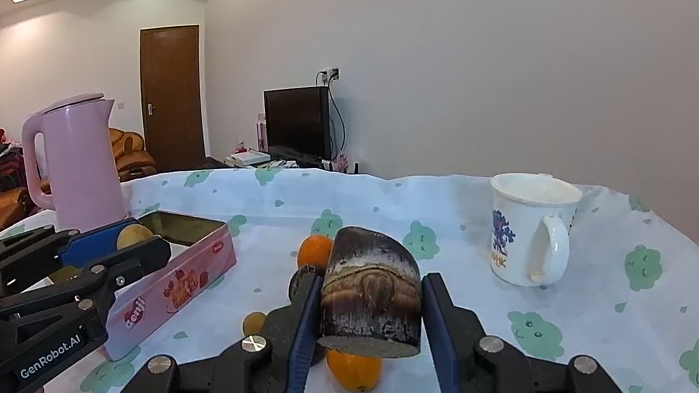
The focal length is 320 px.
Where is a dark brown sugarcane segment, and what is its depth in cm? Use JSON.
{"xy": [371, 294], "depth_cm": 9.9}
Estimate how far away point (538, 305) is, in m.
0.262
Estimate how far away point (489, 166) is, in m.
1.311
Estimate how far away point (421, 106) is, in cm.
149.2
